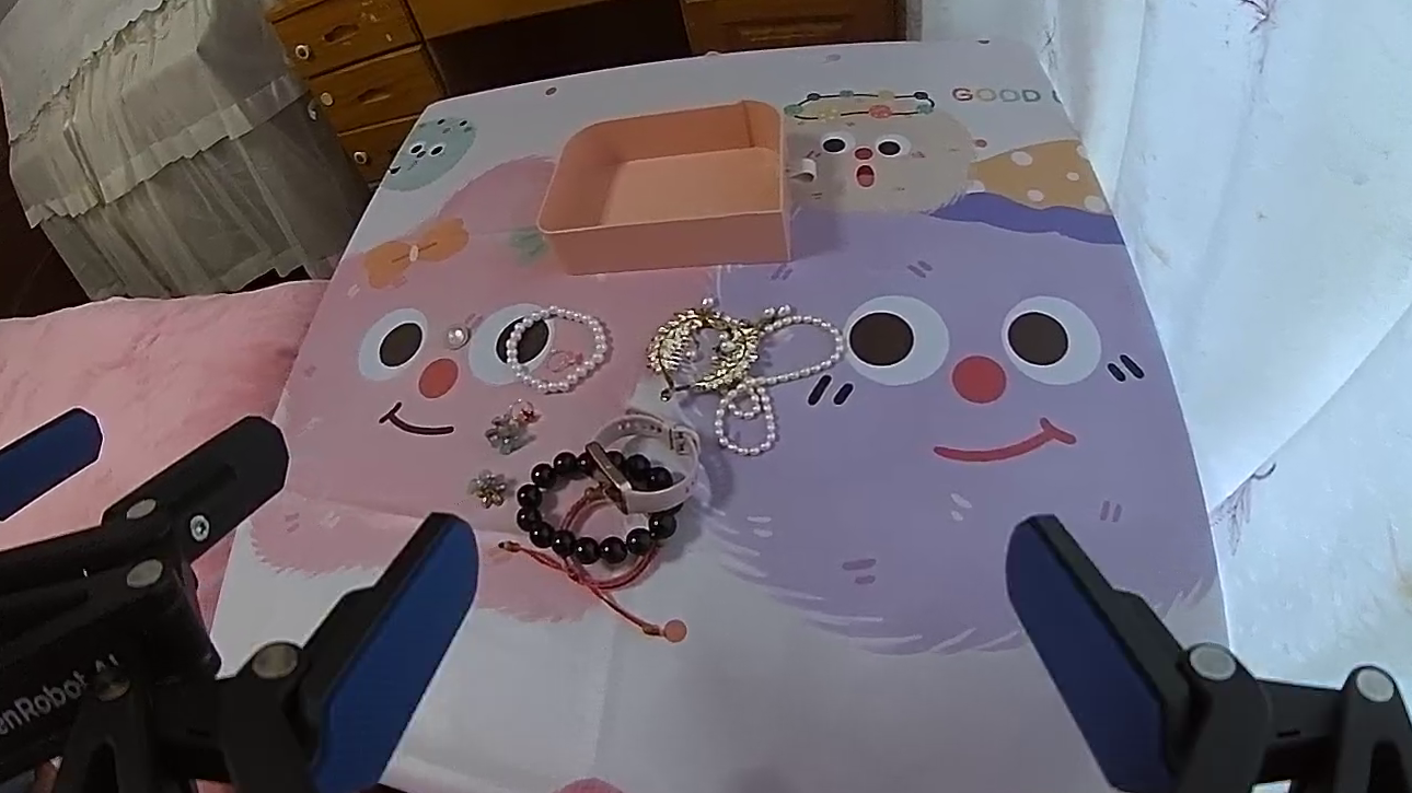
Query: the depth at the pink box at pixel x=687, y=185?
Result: 52.4 centimeters
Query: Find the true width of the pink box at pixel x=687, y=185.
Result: 18.4 centimeters
